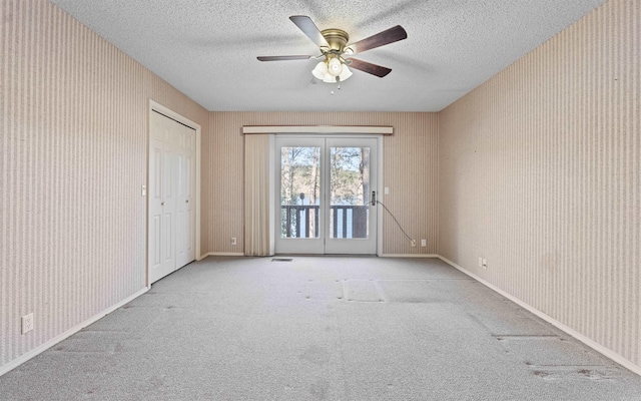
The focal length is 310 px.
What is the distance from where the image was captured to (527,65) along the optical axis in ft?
9.79

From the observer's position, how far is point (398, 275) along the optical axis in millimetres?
4098

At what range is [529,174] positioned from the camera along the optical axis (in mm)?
2967

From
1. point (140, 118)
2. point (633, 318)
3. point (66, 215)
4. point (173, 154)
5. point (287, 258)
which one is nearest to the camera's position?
point (633, 318)

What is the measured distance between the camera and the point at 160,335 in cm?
235

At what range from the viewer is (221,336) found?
2334mm

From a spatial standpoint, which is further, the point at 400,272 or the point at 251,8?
the point at 400,272

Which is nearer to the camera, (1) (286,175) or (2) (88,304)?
(2) (88,304)

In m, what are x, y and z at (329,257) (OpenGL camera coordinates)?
(0.14, -0.95, -5.16)

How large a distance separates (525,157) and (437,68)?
1.30 m

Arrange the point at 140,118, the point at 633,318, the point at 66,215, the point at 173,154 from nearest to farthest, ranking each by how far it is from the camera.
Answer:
1. the point at 633,318
2. the point at 66,215
3. the point at 140,118
4. the point at 173,154

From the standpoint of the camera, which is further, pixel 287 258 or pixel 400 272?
pixel 287 258

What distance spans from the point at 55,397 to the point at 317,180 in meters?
4.15

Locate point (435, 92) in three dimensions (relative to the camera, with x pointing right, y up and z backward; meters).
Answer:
(1.55, 1.46, -4.17)

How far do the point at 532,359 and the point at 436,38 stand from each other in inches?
102

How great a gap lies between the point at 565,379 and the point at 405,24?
267cm

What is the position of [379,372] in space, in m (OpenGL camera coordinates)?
(0.36, -1.05, -1.88)

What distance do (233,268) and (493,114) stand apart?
388 centimetres

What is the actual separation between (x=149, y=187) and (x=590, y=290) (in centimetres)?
421

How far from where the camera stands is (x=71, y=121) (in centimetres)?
241

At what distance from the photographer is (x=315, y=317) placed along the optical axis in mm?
2691

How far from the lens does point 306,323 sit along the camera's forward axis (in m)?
2.56

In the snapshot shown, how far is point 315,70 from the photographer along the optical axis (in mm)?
2807
